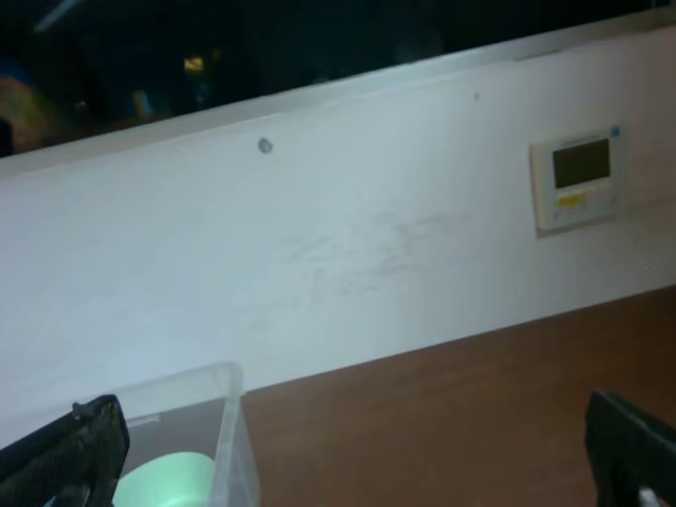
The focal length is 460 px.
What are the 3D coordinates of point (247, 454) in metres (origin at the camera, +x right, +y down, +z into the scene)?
(-0.088, 0.196, 0.446)

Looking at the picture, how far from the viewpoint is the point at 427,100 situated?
0.573 meters

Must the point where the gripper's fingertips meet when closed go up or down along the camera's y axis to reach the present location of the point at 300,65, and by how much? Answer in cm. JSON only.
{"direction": "up", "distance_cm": 26.4}

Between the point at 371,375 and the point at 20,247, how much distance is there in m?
0.490

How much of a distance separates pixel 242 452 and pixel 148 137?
384 millimetres

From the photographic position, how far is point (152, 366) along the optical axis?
0.649 m

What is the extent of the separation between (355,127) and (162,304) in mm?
350

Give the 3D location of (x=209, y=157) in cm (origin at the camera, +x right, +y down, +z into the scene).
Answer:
(-16.1, -12.1, 57.5)

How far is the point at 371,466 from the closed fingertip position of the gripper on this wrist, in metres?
0.427

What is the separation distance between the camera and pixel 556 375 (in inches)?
21.42

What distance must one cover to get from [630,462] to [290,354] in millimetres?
606

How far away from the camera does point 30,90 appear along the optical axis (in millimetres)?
544

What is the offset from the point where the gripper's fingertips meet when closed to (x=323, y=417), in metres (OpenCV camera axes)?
(-0.019, 0.171, 0.478)

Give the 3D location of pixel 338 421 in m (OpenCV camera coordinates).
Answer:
(0.001, 0.205, 0.557)

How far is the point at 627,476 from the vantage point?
79 millimetres

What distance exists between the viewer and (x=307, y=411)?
589mm

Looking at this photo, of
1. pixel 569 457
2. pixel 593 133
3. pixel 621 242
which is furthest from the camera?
pixel 621 242

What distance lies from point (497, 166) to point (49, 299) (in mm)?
622

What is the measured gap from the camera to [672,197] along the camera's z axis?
0.633 meters

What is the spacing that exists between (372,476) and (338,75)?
45.9cm

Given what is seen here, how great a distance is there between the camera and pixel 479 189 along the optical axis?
2.004ft

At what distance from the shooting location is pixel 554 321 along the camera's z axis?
0.657 meters

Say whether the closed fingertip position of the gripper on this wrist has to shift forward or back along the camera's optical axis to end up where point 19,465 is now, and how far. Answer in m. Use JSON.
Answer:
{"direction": "back", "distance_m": 0.026}

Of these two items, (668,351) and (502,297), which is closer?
(668,351)

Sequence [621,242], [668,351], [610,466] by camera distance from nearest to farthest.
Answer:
[610,466] < [668,351] < [621,242]

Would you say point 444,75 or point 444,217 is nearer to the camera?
point 444,75

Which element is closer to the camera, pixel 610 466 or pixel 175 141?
pixel 610 466
